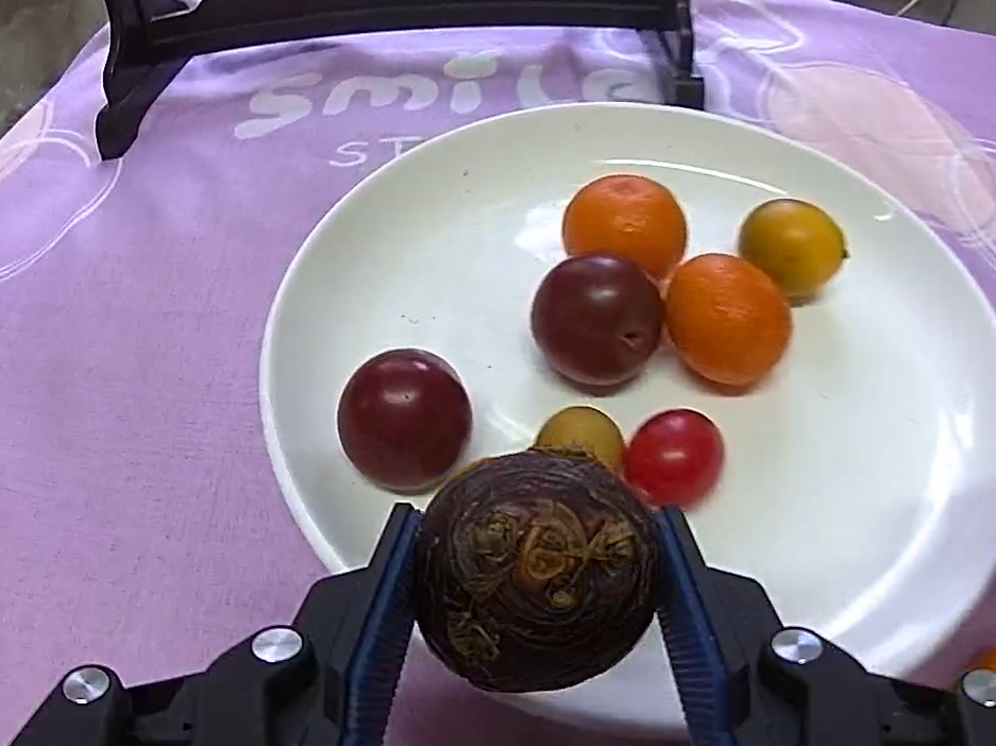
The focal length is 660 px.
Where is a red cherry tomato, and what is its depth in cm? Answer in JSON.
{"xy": [674, 455], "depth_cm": 17.0}
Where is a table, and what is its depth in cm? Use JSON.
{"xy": [45, 407], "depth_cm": 20.2}
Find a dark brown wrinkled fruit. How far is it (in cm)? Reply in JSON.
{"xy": [539, 582], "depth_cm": 9.9}
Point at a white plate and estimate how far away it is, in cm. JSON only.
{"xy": [895, 513], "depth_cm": 18.2}
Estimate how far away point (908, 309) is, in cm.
23.0
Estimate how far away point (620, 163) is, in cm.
27.8
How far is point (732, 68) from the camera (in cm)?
36.9
